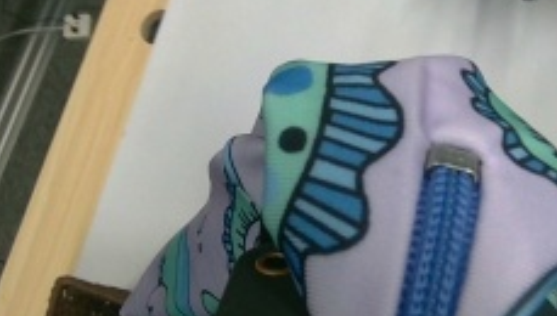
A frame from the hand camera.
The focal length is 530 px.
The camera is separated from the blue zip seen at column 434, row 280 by 2.5 inches.
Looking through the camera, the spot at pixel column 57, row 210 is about 24.7 inches away.
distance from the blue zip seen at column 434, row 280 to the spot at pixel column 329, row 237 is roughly 0.6 inches
